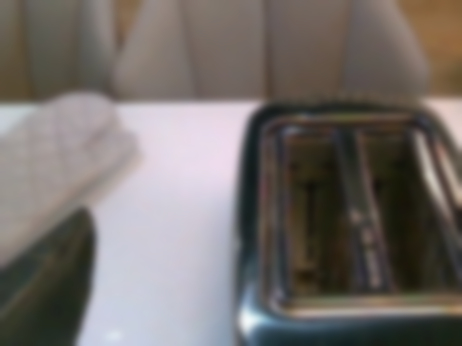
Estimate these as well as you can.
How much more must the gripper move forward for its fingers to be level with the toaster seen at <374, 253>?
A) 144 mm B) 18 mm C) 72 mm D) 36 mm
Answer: A) 144 mm
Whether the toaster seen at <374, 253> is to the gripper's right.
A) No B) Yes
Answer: B) Yes
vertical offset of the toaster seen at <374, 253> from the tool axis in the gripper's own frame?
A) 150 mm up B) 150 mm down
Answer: B) 150 mm down
